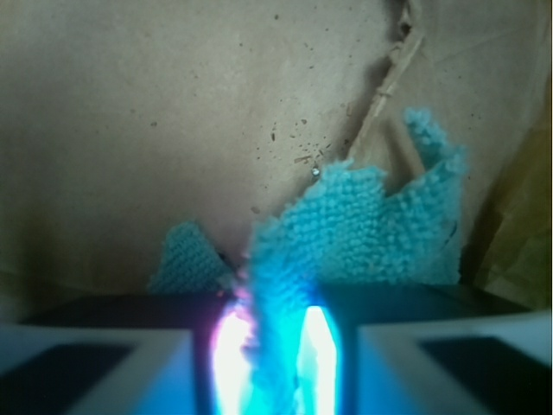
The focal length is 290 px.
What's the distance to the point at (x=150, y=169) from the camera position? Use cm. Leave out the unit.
6.3
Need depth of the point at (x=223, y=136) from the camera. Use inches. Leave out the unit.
2.6
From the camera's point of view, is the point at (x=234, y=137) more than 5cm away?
Yes
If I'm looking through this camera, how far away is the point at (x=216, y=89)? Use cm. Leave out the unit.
6.3
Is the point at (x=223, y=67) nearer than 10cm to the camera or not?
Yes
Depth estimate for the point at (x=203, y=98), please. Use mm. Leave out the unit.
62
